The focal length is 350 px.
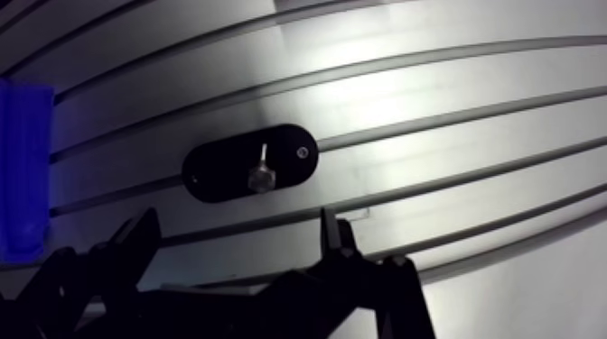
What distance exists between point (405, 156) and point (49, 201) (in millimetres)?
329

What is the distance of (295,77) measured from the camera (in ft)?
0.812

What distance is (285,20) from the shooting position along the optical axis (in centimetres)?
23.7

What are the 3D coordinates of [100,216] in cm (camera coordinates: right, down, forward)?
(-18.0, 3.4, 27.5)

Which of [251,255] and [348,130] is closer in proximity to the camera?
[348,130]

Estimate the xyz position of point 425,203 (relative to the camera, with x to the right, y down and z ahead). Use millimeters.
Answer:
(100, 20, 263)

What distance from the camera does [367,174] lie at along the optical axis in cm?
25.9

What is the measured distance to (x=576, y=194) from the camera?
260 mm

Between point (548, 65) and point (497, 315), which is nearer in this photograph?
point (548, 65)

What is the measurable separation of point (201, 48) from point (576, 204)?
14.56 inches

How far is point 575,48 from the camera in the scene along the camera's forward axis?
22.4cm

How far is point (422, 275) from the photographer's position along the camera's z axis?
278mm

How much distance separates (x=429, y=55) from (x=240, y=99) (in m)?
0.148

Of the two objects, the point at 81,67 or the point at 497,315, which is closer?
the point at 81,67

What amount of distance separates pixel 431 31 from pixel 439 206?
139 mm

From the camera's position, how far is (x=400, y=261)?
0.120m

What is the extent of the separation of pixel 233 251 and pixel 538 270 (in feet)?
0.939

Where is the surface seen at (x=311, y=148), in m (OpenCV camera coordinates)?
(0.008, -0.022, 0.246)

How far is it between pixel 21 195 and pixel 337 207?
0.899 feet

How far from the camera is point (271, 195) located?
0.870 ft

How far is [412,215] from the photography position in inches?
10.47
